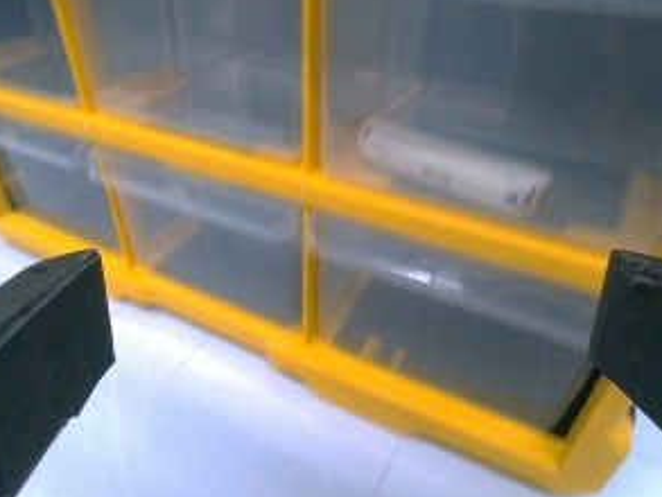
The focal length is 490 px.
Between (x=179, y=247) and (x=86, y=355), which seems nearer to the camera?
(x=86, y=355)

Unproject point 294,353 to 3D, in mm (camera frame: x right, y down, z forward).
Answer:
(-18, 52, 241)

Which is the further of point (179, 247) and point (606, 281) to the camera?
point (179, 247)

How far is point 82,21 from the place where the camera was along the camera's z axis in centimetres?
20.2

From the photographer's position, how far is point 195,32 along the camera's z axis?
0.181 m

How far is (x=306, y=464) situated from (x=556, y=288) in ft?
0.441

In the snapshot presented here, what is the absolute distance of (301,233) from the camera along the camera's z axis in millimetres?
194

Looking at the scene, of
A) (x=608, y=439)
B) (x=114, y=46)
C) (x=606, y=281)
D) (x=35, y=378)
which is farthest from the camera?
(x=114, y=46)

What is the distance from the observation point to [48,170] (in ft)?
0.903

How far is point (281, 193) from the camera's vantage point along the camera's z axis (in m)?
0.192

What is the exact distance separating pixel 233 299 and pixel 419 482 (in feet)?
0.411

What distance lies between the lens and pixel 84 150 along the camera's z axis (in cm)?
23.4

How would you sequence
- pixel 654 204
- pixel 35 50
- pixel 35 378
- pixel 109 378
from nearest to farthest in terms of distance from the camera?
pixel 35 378, pixel 654 204, pixel 35 50, pixel 109 378

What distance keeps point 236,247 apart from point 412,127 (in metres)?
0.107

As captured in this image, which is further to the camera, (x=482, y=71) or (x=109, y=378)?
(x=109, y=378)

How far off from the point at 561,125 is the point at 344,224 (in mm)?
79

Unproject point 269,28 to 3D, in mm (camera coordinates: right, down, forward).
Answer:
(-21, -74, 165)

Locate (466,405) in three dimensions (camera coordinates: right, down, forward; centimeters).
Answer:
(5.9, 6.9, 21.7)

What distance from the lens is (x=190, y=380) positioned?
0.836 feet

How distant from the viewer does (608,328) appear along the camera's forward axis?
3.46 inches

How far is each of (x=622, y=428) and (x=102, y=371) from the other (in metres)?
0.174

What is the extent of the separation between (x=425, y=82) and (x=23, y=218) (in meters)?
0.294

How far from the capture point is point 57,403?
7.2 cm
